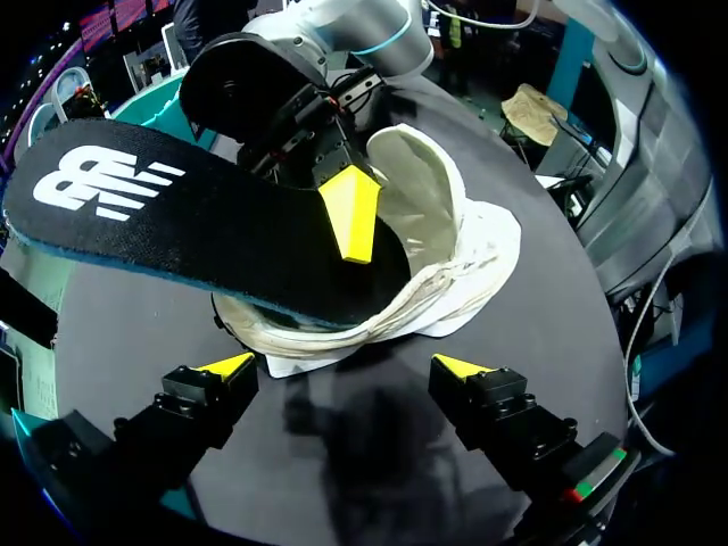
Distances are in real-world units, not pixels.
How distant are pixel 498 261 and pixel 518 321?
0.090 metres

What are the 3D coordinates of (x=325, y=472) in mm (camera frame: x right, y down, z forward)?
(-25, 167, 148)

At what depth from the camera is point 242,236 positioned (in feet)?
0.232

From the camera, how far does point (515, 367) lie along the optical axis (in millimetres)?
190

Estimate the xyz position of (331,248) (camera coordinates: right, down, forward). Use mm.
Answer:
(-10, -10, 103)

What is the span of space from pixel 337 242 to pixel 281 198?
0.031 meters

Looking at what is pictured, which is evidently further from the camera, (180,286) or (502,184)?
(502,184)

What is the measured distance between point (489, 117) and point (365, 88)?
2.851 m

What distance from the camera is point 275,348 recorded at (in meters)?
0.129

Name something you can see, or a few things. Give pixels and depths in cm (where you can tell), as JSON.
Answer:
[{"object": "shoe", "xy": [456, 251]}, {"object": "insole", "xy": [170, 215], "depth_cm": 5.2}]

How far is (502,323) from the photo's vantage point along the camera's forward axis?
0.213 meters

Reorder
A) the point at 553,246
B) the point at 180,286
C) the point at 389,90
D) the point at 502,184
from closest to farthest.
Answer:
the point at 180,286
the point at 553,246
the point at 502,184
the point at 389,90

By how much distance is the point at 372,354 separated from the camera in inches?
7.87

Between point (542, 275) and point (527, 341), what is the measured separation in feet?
0.321

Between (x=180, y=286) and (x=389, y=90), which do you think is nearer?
(x=180, y=286)

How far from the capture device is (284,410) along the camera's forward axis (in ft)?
0.571

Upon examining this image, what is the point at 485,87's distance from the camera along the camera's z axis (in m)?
2.653

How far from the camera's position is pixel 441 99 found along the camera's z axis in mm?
494
